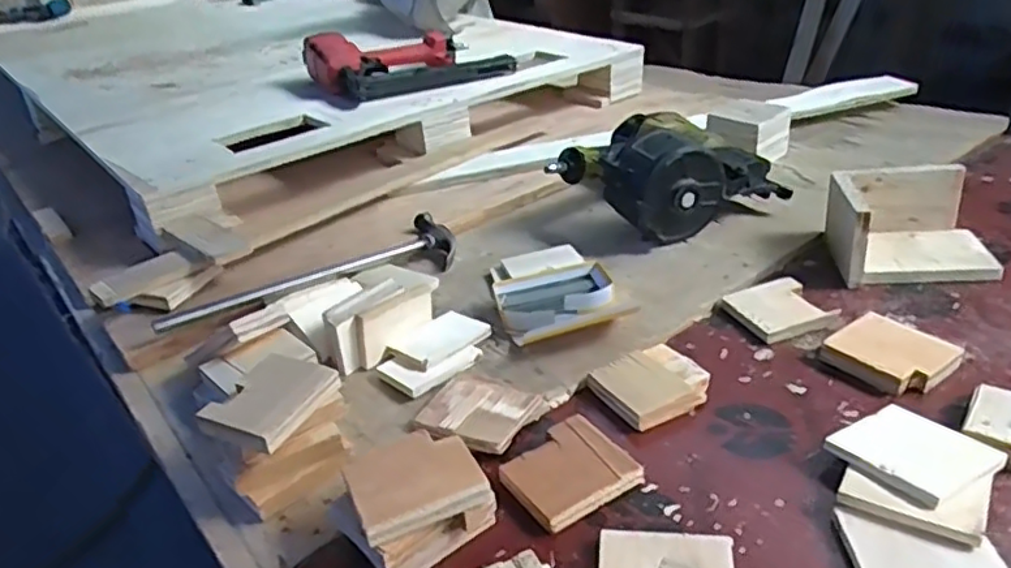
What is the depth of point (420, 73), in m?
1.236
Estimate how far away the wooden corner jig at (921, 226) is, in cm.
83.2
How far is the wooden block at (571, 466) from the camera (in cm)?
59.5
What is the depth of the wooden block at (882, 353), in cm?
68.3
